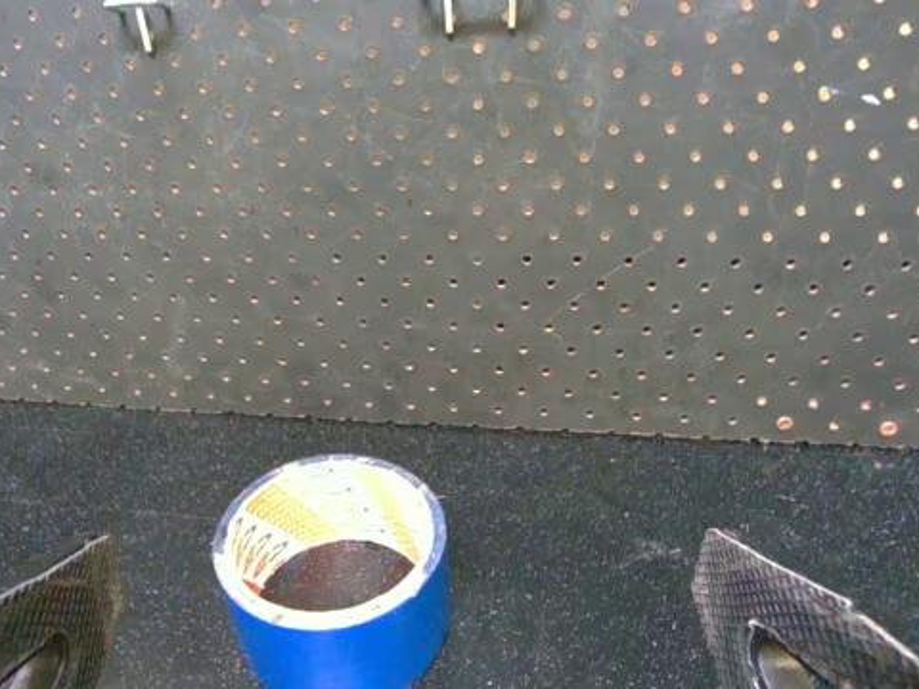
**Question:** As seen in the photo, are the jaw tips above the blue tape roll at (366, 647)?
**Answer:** Yes.

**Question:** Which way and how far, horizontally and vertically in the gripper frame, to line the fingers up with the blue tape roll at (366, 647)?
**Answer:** Go 1.6 centimetres to the left and 12.0 centimetres down.

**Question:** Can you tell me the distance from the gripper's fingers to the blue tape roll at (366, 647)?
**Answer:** roughly 13.9 centimetres

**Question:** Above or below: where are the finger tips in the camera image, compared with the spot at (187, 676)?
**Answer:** In the camera image, the finger tips are above the spot at (187, 676).

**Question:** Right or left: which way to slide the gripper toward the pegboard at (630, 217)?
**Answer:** I'd say right.

